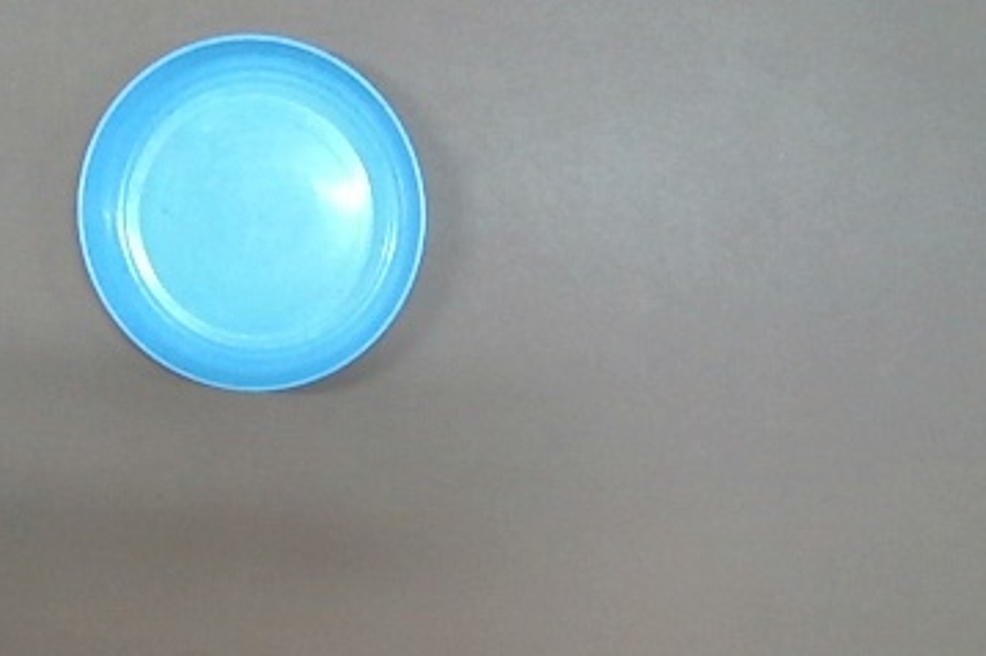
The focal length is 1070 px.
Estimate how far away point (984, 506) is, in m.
0.633
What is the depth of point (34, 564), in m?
0.661
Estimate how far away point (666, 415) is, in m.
0.631
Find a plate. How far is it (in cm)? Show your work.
Pixel: (248, 201)
Endpoints: (251, 37), (251, 391)
Size in pixels = 391 − 37 = 354 px
True size ≈ 19.8 cm
Depth = focal length × true size / size in pixels = 1070 × 19.8 / 354 = 59.8 cm
